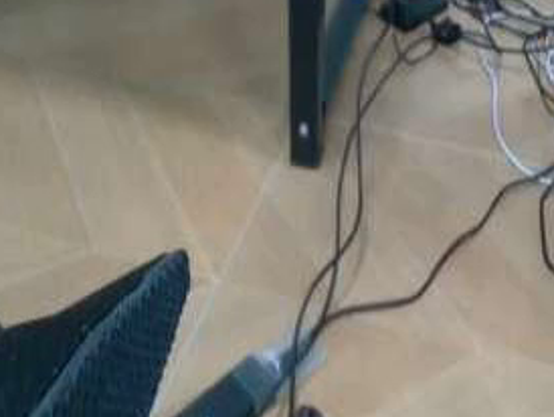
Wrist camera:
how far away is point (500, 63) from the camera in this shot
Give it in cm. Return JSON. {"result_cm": 142.3}
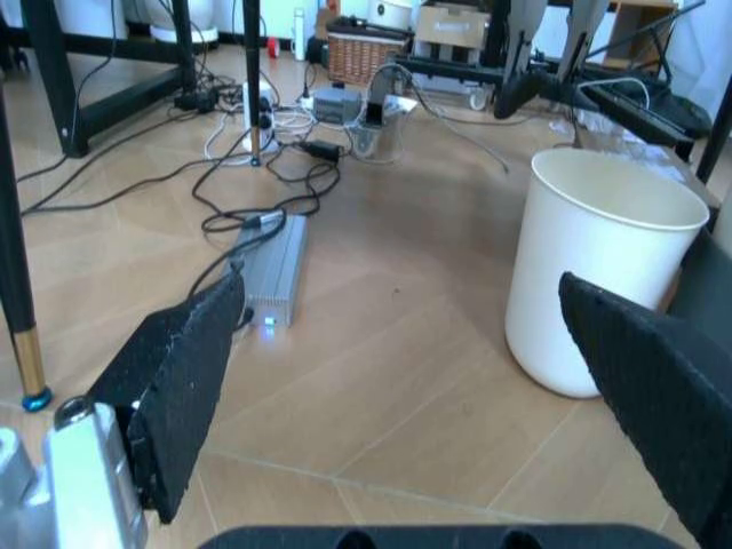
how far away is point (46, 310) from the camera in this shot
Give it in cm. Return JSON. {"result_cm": 66.4}
